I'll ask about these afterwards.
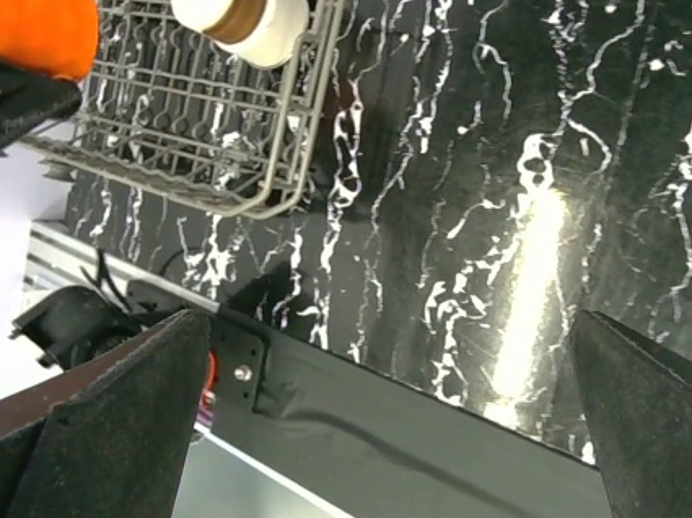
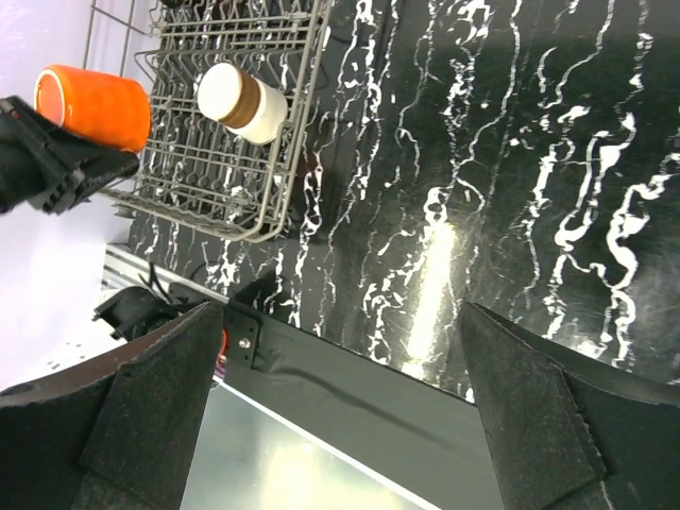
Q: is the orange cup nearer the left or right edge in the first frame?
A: left
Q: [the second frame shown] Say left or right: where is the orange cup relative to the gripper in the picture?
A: left
